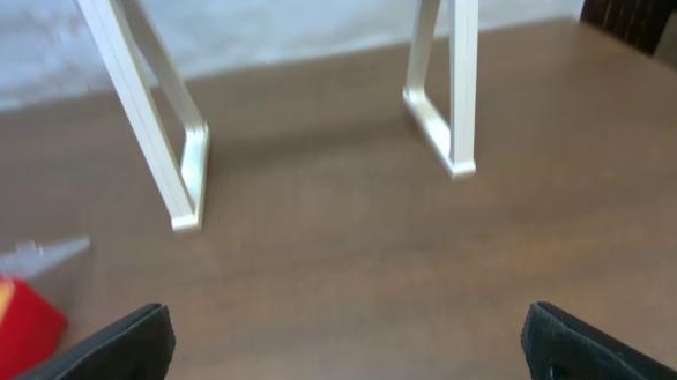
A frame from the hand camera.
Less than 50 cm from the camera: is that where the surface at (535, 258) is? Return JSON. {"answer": true}
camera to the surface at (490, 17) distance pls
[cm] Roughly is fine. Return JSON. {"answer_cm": 65}
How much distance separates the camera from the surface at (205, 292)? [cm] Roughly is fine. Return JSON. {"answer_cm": 32}
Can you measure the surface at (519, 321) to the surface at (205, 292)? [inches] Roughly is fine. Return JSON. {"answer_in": 10}
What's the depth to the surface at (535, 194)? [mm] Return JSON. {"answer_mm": 368}
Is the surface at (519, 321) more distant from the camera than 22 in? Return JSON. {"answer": false}
